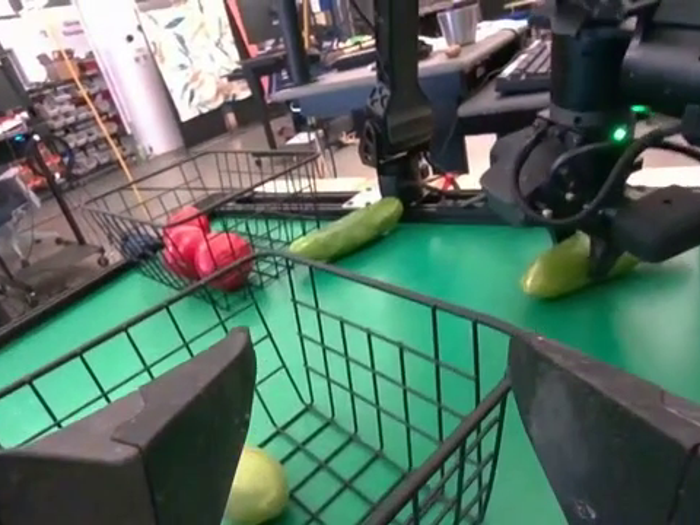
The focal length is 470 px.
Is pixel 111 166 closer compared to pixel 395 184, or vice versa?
pixel 395 184

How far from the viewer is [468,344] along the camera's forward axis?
40.2 centimetres

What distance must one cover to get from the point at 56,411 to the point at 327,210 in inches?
17.22

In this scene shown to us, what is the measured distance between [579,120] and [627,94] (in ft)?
0.12

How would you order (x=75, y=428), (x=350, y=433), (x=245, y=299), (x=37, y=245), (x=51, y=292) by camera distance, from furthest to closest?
(x=37, y=245) → (x=51, y=292) → (x=245, y=299) → (x=350, y=433) → (x=75, y=428)

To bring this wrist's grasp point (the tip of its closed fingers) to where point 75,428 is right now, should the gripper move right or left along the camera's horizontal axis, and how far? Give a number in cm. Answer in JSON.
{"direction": "left", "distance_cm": 4.5}

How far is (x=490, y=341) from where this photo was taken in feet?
1.31

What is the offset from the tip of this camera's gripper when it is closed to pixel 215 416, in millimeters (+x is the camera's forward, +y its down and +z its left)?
(-31, 6, 31)

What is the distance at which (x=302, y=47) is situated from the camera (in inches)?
42.94

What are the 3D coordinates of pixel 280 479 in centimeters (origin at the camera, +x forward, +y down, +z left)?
(27.7, 12.8, 4.1)

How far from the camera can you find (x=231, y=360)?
8.7 centimetres

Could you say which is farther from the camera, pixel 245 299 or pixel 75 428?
pixel 245 299

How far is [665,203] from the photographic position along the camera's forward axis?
1.062ft

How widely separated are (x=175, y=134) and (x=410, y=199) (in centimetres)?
616.1

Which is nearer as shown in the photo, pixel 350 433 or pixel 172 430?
pixel 172 430

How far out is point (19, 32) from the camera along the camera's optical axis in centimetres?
479.9

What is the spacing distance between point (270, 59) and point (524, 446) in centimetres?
384.3

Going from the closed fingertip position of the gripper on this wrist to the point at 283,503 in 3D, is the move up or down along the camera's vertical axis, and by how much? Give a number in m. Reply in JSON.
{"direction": "down", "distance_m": 0.121}

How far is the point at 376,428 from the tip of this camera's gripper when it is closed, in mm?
249

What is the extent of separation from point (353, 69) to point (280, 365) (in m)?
0.95

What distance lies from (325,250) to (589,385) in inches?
19.69

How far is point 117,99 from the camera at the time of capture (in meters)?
5.61

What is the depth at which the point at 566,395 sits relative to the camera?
8.3 centimetres

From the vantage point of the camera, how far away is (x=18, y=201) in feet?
12.02

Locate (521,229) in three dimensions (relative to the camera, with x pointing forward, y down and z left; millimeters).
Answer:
(562, -39, -202)

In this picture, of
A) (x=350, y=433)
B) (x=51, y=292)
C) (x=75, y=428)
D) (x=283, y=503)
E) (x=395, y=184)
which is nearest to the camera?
(x=75, y=428)

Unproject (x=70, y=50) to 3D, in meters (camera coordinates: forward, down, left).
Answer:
(5.290, -2.416, 3.183)
